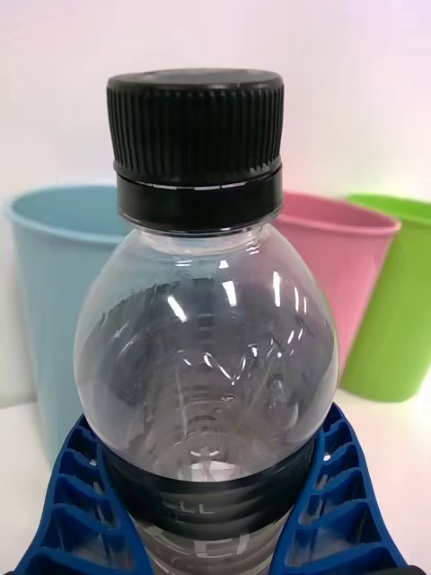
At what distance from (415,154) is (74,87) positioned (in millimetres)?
441

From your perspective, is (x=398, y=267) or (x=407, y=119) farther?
(x=407, y=119)

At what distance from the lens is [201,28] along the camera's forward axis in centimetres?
29.7

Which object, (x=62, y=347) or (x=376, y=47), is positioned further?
(x=376, y=47)

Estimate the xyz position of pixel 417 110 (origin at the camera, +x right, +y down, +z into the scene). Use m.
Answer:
(0.262, -0.230, 0.451)

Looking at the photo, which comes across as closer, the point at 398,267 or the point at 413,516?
the point at 413,516

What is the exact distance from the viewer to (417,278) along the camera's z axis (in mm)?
365

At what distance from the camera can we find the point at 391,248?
0.361 meters

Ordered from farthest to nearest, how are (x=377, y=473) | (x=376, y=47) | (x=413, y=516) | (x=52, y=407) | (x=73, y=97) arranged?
(x=376, y=47) > (x=377, y=473) > (x=413, y=516) > (x=73, y=97) > (x=52, y=407)

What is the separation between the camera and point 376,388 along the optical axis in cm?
42.9

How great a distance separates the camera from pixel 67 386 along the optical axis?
23.4 centimetres

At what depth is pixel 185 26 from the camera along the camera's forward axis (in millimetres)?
291

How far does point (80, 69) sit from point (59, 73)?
1.6 cm

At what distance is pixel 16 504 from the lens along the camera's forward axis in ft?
0.902

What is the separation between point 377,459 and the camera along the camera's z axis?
0.361 meters

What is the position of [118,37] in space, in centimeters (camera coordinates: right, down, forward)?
(-7.5, -19.7, 27.4)

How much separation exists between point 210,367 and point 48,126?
0.277 m

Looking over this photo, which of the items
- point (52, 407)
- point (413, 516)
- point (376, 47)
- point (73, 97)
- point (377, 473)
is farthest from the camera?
point (376, 47)

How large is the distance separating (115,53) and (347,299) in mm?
274

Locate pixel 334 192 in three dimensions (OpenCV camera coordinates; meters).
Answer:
(0.153, -0.123, 0.446)

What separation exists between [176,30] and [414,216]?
370 mm

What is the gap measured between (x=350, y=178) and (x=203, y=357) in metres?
0.434

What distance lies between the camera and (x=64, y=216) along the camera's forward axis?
293 millimetres
